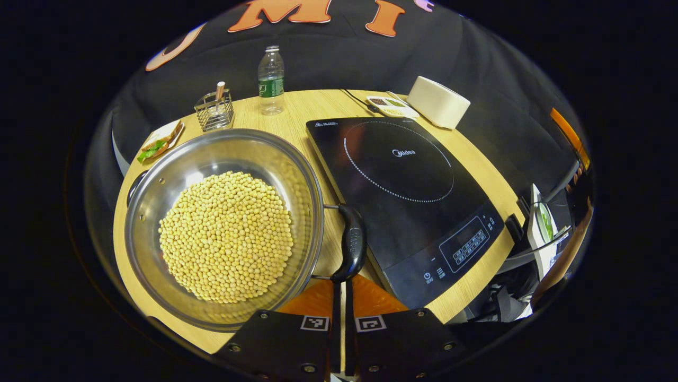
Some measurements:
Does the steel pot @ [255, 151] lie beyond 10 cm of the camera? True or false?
True.

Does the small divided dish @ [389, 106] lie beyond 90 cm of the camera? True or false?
False.

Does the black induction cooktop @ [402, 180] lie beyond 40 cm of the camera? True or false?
False.

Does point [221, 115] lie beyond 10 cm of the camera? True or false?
True.

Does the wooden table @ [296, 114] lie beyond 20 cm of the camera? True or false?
True.

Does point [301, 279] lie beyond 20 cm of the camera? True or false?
False.

